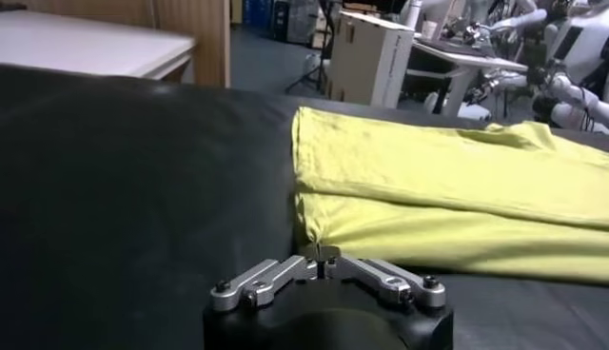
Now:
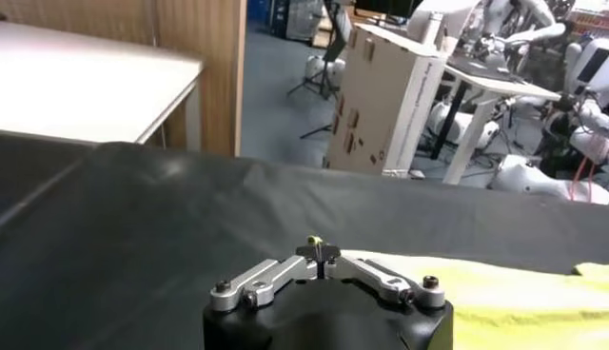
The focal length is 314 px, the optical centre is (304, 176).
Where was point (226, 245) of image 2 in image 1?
[195, 124]
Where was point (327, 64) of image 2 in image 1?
[323, 60]
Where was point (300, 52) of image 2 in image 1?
[299, 53]
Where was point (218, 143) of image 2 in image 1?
hidden
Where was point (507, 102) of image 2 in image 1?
[491, 83]
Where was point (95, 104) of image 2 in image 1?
[101, 58]
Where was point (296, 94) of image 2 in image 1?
[294, 90]
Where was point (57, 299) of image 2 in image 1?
[74, 138]
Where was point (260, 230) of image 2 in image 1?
[222, 119]
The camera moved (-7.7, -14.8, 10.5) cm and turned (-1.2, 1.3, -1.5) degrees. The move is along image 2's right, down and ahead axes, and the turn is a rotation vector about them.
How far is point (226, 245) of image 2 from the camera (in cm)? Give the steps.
In image 1: (195, 124)
Lens distortion: small
Without the rotation = (195, 124) rotated by (1.2, -1.3, 1.5) degrees = (188, 114)
Parallax in y = 114 − 245 = -131 px
Pixels from centre = 114 − 176 = -62 px
Depth = (focal length × move down − pixels from centre × move ahead) ÷ parallax = (314 × (-14.8) − (-62) × 10.5) ÷ (-131) = (-4647.2 − (-651)) ÷ (-131) = -3996.2 ÷ (-131) = 30.5 cm
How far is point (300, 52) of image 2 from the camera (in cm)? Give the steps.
In image 1: (299, 53)
Lens distortion: small
Without the rotation = (299, 53) rotated by (1.2, -1.3, 1.5) degrees = (295, 45)
Parallax in y = 45 − 52 = -7 px, too small to triangulate
Depth ≈ 501.6 cm
